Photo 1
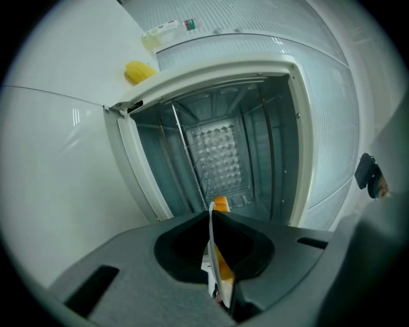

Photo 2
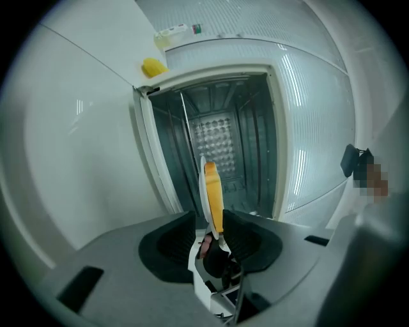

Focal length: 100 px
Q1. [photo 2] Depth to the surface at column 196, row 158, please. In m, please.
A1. 0.408

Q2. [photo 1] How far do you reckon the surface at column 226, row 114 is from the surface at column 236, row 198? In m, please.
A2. 0.312

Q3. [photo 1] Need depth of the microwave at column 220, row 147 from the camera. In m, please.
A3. 0.341

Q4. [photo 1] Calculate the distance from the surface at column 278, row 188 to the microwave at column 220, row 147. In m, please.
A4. 0.224

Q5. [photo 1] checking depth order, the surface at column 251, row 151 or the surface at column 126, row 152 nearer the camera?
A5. surface at column 126, row 152

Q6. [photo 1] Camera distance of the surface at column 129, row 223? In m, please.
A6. 0.088

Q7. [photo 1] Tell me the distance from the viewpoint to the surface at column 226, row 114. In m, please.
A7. 0.281

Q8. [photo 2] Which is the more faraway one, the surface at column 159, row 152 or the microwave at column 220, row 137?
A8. microwave at column 220, row 137

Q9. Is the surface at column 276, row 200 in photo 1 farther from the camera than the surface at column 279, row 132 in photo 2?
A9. Yes.

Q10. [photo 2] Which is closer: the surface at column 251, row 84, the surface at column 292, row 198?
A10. surface at column 251, row 84

